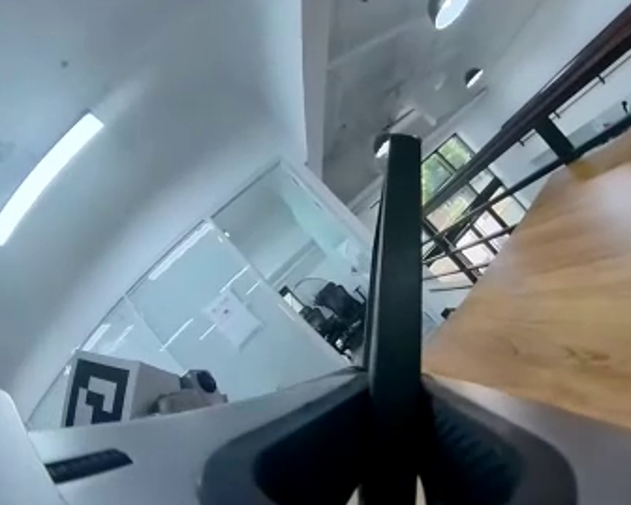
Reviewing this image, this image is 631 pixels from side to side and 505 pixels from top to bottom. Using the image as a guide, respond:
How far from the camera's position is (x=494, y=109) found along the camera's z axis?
4.996m

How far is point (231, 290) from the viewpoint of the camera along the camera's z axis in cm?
263.9

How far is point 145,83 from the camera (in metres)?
2.211

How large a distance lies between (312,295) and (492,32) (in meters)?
5.810

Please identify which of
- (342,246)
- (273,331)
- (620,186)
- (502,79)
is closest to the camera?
(620,186)

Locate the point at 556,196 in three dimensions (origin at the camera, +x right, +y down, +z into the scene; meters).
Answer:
(0.597, -0.142, 0.535)

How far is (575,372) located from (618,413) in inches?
3.06

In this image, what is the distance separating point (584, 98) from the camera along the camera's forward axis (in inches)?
120.52

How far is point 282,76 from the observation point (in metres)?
1.944

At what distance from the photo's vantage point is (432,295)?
101.04 inches

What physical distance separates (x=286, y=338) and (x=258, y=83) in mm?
2345

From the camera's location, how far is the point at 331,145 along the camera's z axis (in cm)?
474.9

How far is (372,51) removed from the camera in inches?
137.51

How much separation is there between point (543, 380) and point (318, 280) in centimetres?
424.3

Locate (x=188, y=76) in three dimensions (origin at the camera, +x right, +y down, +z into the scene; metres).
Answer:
(-1.277, -1.623, 2.433)

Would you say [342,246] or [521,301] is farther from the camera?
[342,246]

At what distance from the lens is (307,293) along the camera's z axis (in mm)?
4417

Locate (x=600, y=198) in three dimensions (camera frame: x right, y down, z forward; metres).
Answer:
(0.524, -0.101, 0.354)

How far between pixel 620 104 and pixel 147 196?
667.1 cm

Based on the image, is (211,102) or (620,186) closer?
(620,186)

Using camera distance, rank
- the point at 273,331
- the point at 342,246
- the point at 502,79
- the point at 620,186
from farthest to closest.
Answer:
the point at 502,79 → the point at 342,246 → the point at 273,331 → the point at 620,186

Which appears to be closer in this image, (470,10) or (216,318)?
(216,318)

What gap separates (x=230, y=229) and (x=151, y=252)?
0.836 meters
